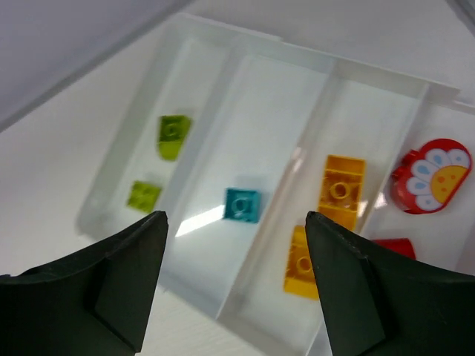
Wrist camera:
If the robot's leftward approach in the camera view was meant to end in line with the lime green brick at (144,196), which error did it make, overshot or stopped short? Stopped short.
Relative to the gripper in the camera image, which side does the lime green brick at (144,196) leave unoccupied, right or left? Right.
